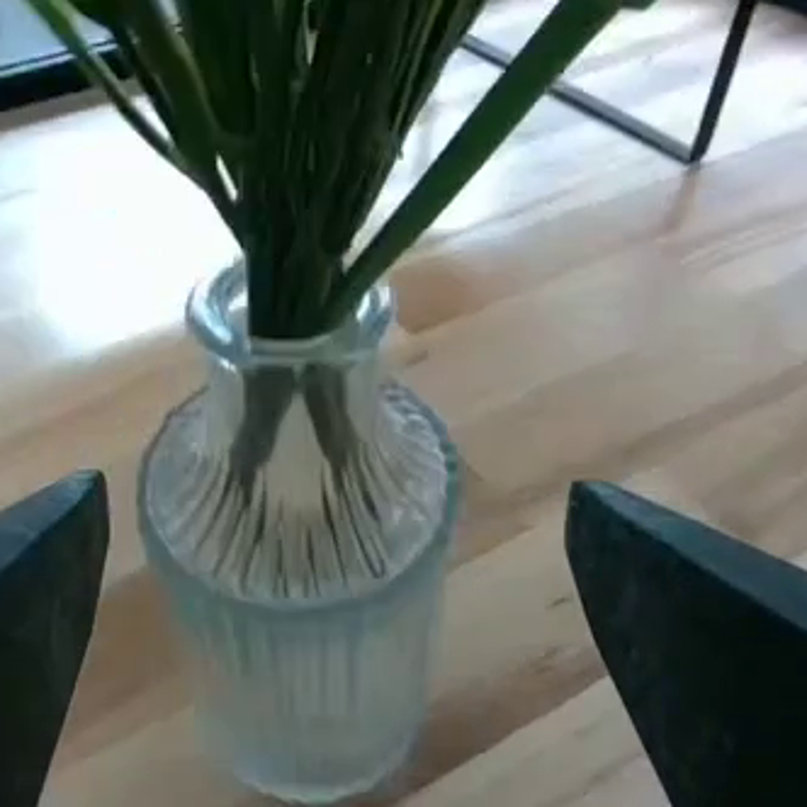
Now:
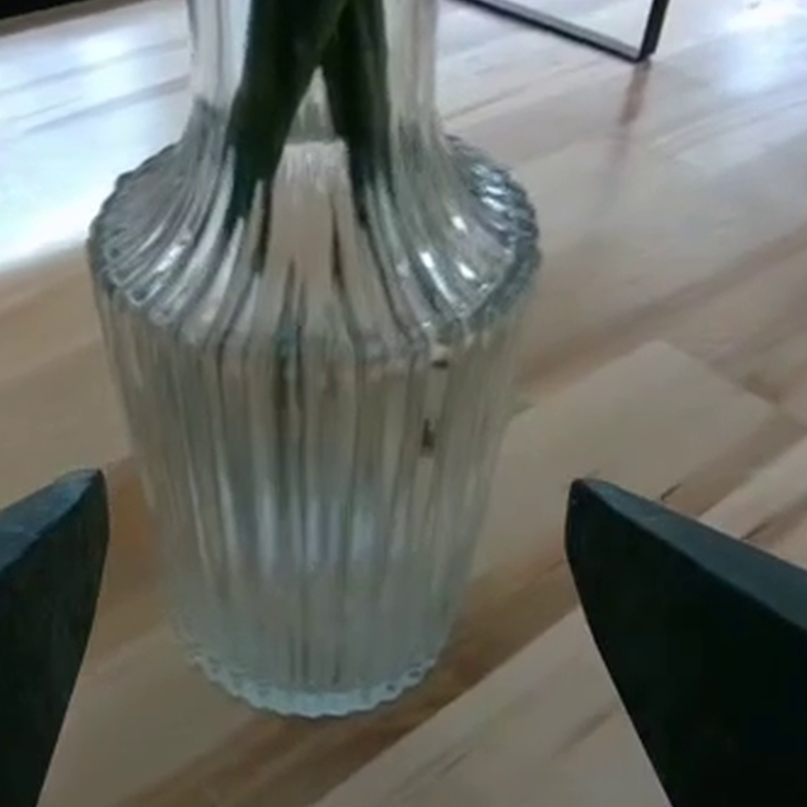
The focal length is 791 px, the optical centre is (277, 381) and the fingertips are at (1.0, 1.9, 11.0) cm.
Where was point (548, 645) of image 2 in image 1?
[515, 743]
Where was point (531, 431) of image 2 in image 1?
[525, 553]
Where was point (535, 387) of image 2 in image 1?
[537, 509]
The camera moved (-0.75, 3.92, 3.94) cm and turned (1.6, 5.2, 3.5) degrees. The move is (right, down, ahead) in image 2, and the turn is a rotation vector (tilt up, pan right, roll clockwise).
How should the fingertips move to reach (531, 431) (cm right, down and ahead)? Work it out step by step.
Match in image 1: (525, 553)
Lens distortion: small
Without the rotation = (525, 553) rotated by (-1.6, -5.2, -3.5) degrees = (460, 559)
Disparity in y = 559 - 431 = 128 px
Pixels from centre = 559 - 381 = 178 px
Depth = (focal length × move down - pixels from centre × move ahead) / disparity = (791 × 3.92 - 178 × 3.94) / 128 = (3100.72 - 701.32) / 128 = 2399.4 / 128 = 18.7 cm
Right of the camera = (x - centre x) × depth / focal length = (531 - 277) × 18.7 / 791 = 6.0 cm
Down from the camera = (y - centre y) × depth / focal length = (431 - 381) × 18.7 / 791 = 1.2 cm
Offset = (right, down, depth) - fingertips = (6.0, 1.2, 18.7) - (1.0, 1.9, 11.0) = (5.0, -0.7, 7.7) cm
Between the fingers? no
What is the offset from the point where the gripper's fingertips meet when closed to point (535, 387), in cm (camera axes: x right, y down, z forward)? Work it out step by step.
Match in image 1: (537, 509)
Lens distortion: small
Without the rotation = (537, 509) rotated by (-1.6, -5.2, -3.5) degrees = (468, 515)
Disparity in y = 515 - 387 = 128 px
Pixels from centre = 515 - 381 = 134 px
Depth = (focal length × move down - pixels from centre × move ahead) / disparity = (791 × 3.92 - 134 × 3.94) / 128 = (3100.72 - 527.96) / 128 = 2572.76 / 128 = 20.1 cm
Right of the camera = (x - centre x) × depth / focal length = (535 - 277) × 20.1 / 791 = 6.6 cm
Down from the camera = (y - centre y) × depth / focal length = (387 - 381) × 20.1 / 791 = 0.2 cm
Offset = (right, down, depth) - fingertips = (6.6, 0.2, 20.1) - (1.0, 1.9, 11.0) = (5.6, -1.7, 9.1) cm
Between the fingers? no
